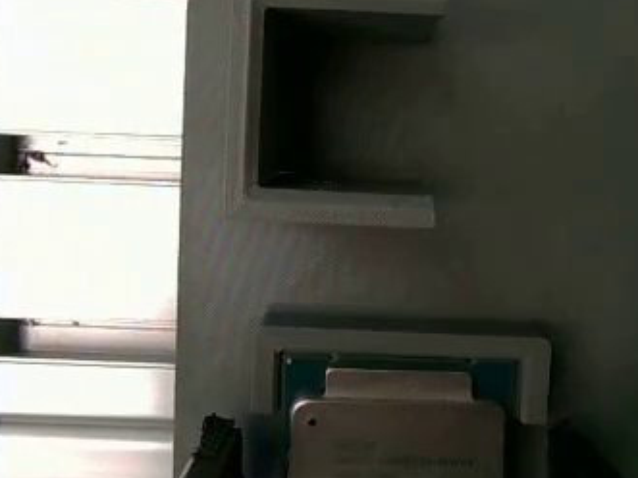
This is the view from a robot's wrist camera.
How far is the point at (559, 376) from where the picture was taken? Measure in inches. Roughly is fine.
~6 in
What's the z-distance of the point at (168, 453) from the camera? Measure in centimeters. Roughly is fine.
~17 cm
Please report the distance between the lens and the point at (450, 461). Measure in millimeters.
~149 mm
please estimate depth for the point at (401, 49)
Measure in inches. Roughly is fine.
~6 in
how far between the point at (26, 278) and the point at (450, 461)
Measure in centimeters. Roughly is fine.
~10 cm
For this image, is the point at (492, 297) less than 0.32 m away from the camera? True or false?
true
